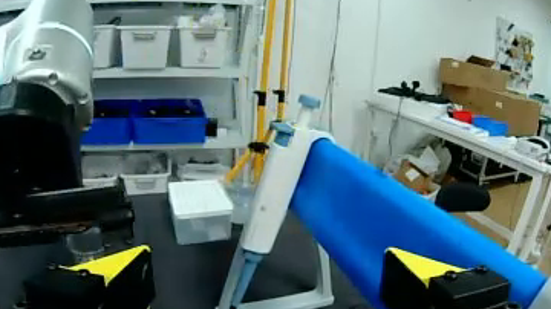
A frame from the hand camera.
estimated width of the whitish container = 4.2 inches.
depth to the whitish container = 20.9 inches.
the white pipette depth from viewpoint = 10.4 inches.
